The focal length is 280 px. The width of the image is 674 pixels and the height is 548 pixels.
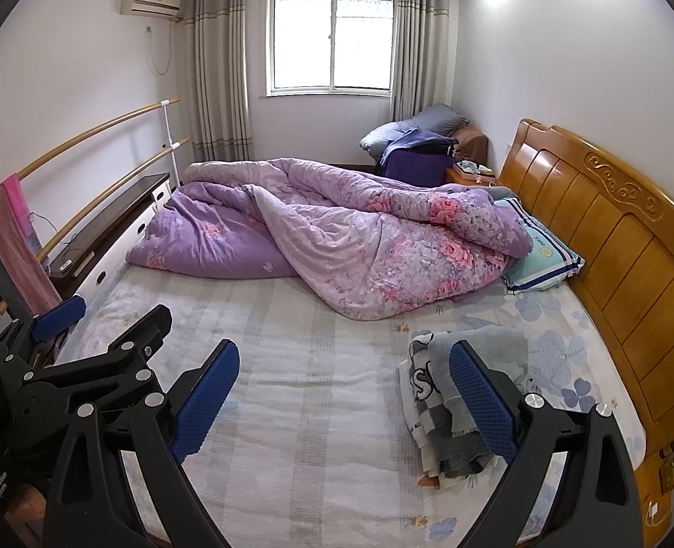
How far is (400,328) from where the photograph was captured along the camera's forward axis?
0.824 meters

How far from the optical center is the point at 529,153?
1251mm

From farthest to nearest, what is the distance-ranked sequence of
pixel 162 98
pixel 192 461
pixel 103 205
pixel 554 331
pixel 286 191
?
pixel 162 98
pixel 103 205
pixel 286 191
pixel 554 331
pixel 192 461

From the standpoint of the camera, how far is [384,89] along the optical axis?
263.1cm

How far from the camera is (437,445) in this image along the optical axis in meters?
0.452

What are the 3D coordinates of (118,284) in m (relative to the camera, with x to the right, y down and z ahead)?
(-0.905, 0.050, 0.894)

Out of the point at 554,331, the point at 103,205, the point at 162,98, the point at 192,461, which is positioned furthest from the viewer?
the point at 162,98

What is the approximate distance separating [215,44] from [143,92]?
0.944 meters

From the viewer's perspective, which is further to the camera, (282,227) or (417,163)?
(417,163)

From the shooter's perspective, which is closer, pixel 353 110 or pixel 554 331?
pixel 554 331

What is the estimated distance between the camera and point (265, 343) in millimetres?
772

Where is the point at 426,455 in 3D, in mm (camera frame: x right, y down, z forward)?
(193, 402, 496)

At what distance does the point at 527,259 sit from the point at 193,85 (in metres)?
3.459

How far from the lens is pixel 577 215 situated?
0.888 metres

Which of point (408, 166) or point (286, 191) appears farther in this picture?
point (408, 166)

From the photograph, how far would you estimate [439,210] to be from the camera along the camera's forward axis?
90.0cm

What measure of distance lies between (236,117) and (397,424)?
319.1 cm

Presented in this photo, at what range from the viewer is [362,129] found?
2849 mm

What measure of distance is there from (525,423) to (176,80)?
3.681 m

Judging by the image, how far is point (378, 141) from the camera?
2.290 meters

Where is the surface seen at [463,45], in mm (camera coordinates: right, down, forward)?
(1341, -2422, 1988)

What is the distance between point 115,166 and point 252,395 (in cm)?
237.7

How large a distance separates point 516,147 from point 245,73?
8.799ft
